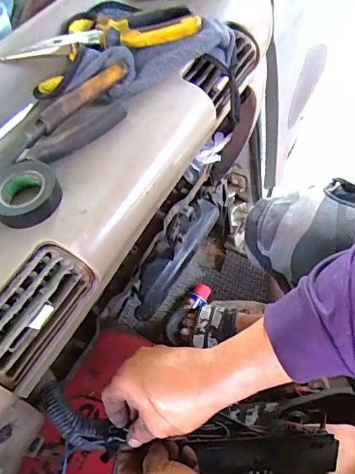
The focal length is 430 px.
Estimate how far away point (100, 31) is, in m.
0.430
